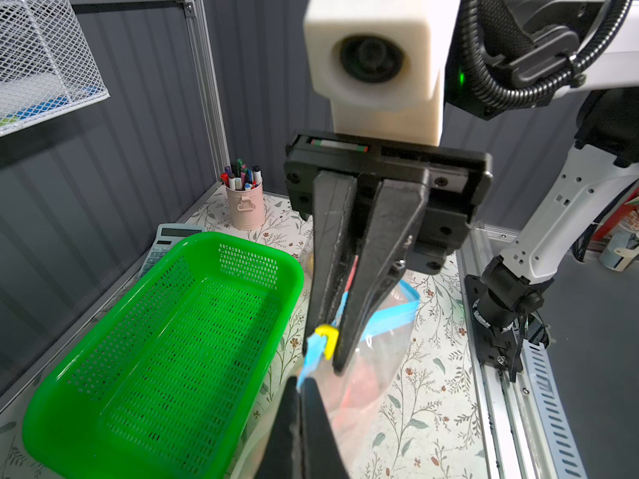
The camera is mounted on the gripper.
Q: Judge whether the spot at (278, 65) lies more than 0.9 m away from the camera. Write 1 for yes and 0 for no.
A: 0
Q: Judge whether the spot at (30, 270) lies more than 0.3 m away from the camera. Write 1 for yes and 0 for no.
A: 1
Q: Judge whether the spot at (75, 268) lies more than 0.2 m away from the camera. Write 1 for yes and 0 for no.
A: 1
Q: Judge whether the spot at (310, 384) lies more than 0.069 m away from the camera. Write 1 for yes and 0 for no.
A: 1
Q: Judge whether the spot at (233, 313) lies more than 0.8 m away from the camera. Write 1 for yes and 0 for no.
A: 0
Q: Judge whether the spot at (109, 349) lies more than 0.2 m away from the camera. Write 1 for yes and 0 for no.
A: 1
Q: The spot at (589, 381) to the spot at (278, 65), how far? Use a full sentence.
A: The actual distance between the spot at (589, 381) and the spot at (278, 65) is close to 0.868 m.
